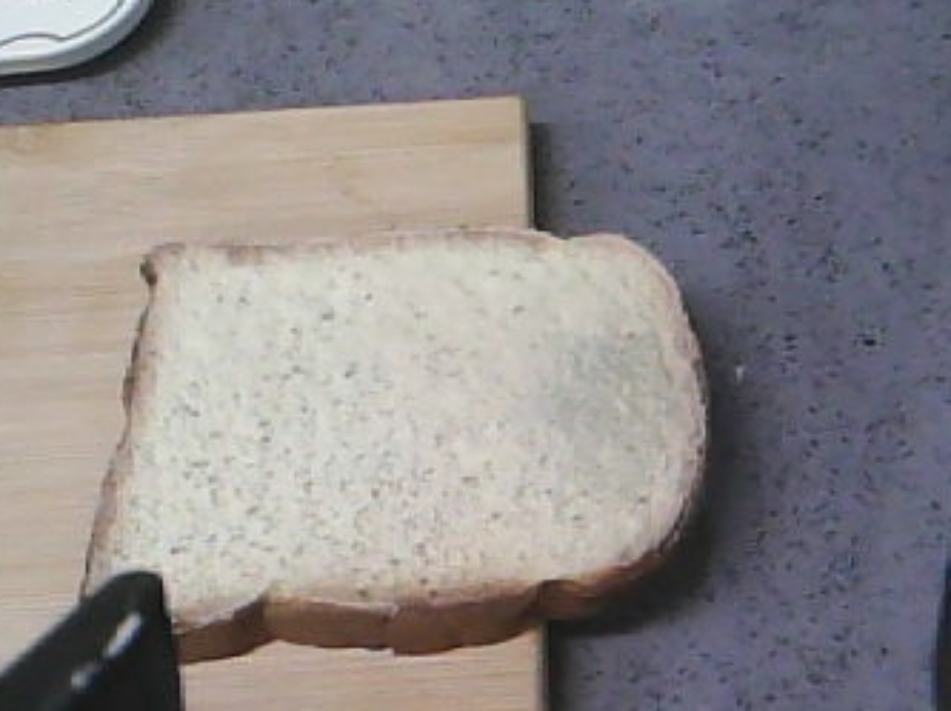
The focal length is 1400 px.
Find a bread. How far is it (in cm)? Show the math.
Pixel: (401, 441)
Edge pixels: (119, 452), (704, 431)
Size in pixels = sqrt((704 - 119)^2 + (452 - 431)^2) = 585 px
Actual size: about 13.5 cm
Distance = focal length * actual size / size in pixels = 1400 * 13.5 / 585 = 32.3 cm
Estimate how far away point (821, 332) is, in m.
0.37
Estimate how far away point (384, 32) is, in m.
0.46
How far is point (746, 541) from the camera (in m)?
0.34
